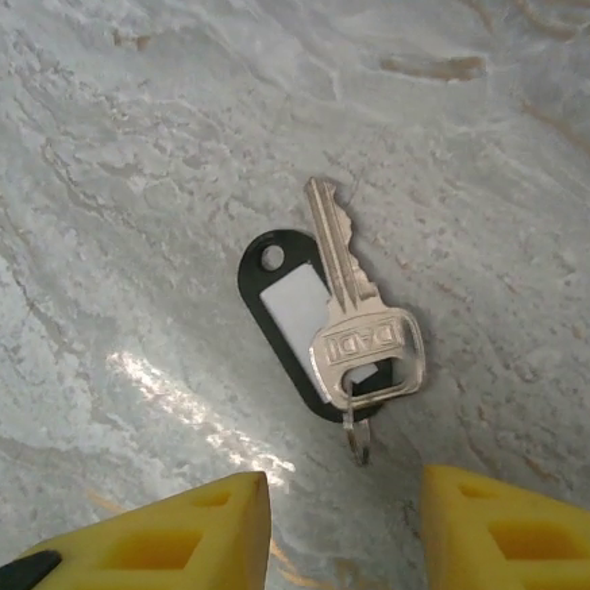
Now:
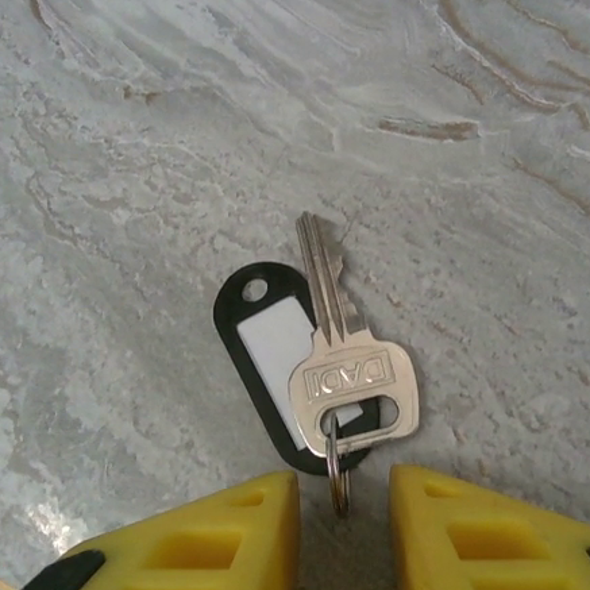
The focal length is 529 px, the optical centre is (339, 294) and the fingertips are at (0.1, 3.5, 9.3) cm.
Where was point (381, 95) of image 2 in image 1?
[381, 25]
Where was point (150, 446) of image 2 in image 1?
[201, 400]
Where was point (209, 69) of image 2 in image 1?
[196, 2]
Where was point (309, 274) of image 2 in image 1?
[321, 243]
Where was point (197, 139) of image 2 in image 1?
[197, 92]
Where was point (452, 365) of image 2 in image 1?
[457, 323]
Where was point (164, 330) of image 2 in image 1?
[196, 297]
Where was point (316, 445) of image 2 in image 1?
[338, 400]
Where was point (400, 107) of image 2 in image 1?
[401, 40]
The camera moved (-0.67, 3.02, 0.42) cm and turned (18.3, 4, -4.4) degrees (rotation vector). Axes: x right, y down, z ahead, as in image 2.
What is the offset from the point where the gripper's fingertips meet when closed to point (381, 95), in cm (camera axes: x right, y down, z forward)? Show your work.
Same point in image 1: (381, 25)
Lens distortion: small
Corrected for the turn = (381, 25) rotated by (-18.3, -4, 4.4) degrees = (354, 216)
Shift in y = 216 − 95 = 121 px
Pixels from centre = 216 − 294 = -78 px
Depth = (focal length × move down − pixels from centre × move ahead) / shift = (529 × 3.02 − (-78) × 0.42) / 121 = (1597.58 − (-32.76)) / 121 = 1630.34 / 121 = 13.5 cm
Right of the camera = (x − centre x) × depth / focal length = (381 − 339) × 13.5 / 529 = 1.1 cm
Down from the camera = (y − centre y) × depth / focal length = (95 − 294) × 13.5 / 529 = -5.1 cm
Offset = (right, down, depth) − fingertips = (1.1, -5.1, 13.5) − (0.1, 3.5, 9.3) = (1.0, -8.6, 4.2) cm
Between the fingers? no
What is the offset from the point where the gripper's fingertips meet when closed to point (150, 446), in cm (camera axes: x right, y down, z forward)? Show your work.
Same point in image 1: (201, 400)
Lens distortion: small
Corrected for the turn = (201, 400) rotated by (-18.3, -4, 4.4) degrees = (124, 585)
Shift in y = 585 − 446 = 139 px
Pixels from centre = 585 − 294 = 291 px
Depth = (focal length × move down − pixels from centre × move ahead) / shift = (529 × 3.02 − 291 × 0.42) / 139 = (1597.58 − 122.22) / 139 = 1475.36 / 139 = 10.6 cm
Right of the camera = (x − centre x) × depth / focal length = (150 − 339) × 10.6 / 529 = -3.8 cm
Down from the camera = (y − centre y) × depth / focal length = (446 − 294) × 10.6 / 529 = 3.0 cm
Offset = (right, down, depth) − fingertips = (-3.8, 3.0, 10.6) − (0.1, 3.5, 9.3) = (-3.9, -0.5, 1.3) cm
Between the fingers? maybe
